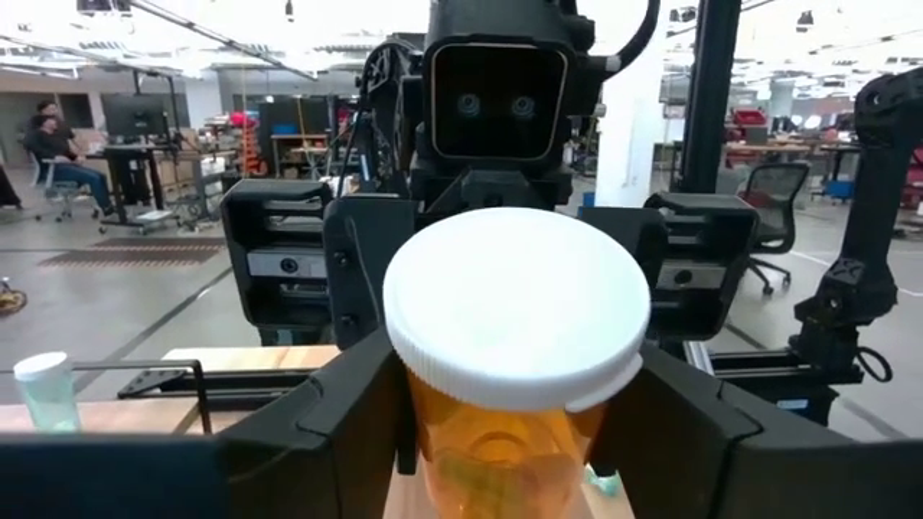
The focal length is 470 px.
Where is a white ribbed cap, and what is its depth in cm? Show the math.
Pixel: (517, 294)
Edge pixels: (383, 306), (649, 312)
Apparent size = √((649 − 383)² + (312 − 306)²) = 266 px
Real size ≈ 4.4 cm
Distance = focal length × real size ÷ apparent size = 470 × 4.4 ÷ 266 = 7.8 cm
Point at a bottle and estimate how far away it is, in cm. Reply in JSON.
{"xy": [517, 338], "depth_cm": 7.5}
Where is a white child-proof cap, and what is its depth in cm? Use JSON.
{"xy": [46, 365], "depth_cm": 30.5}
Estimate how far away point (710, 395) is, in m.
0.071
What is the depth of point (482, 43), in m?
0.160
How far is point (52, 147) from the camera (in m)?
4.782
